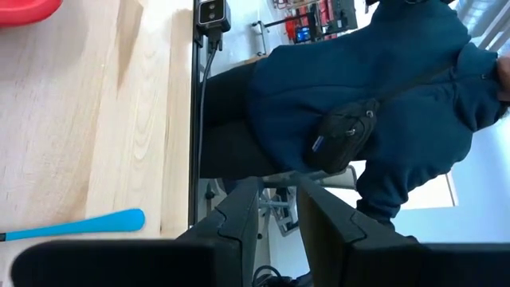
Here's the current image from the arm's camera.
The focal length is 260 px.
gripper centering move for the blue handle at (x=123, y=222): 13.3 cm to the left; 9.0 cm down
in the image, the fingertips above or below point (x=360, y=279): above
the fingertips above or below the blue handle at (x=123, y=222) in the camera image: above
